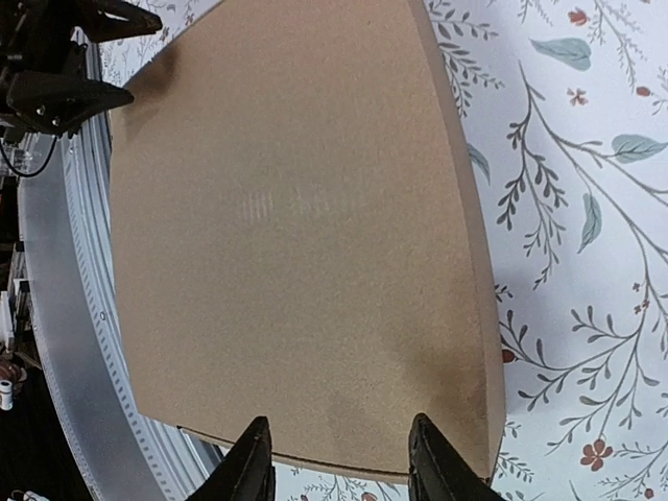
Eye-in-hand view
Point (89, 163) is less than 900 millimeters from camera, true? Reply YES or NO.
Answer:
YES
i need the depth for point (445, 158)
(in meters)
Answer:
Roughly 0.111 meters from the viewpoint.
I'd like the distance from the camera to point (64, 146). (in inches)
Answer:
I'd estimate 18.3 inches.
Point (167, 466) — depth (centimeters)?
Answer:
That's 31.0 centimeters.
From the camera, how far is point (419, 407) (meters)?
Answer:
It's about 0.116 meters away.
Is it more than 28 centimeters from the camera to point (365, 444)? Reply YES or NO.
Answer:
NO
